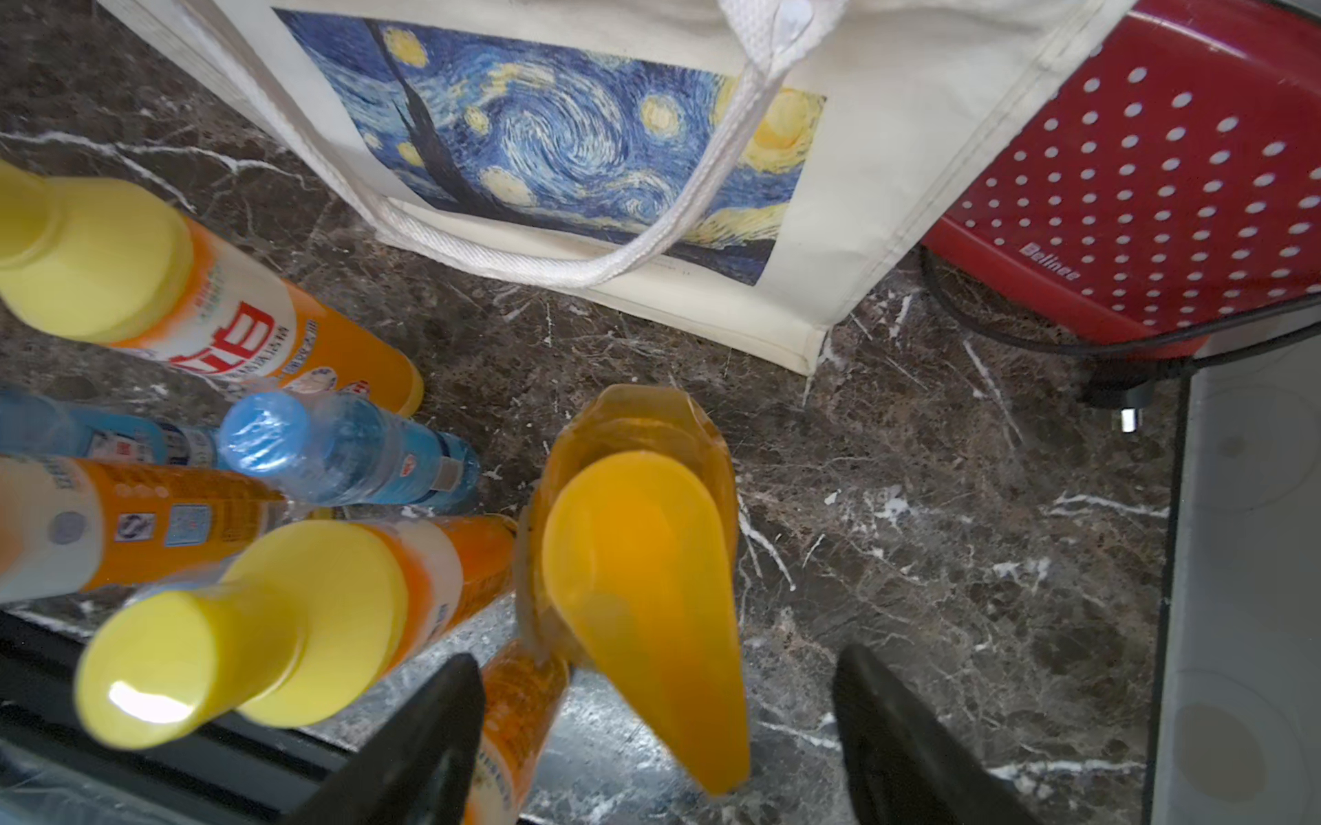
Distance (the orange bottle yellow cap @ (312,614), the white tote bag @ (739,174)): 8.5 inches.
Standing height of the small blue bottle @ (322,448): 6.7 inches.
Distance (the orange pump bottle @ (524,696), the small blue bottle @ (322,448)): 5.6 inches.
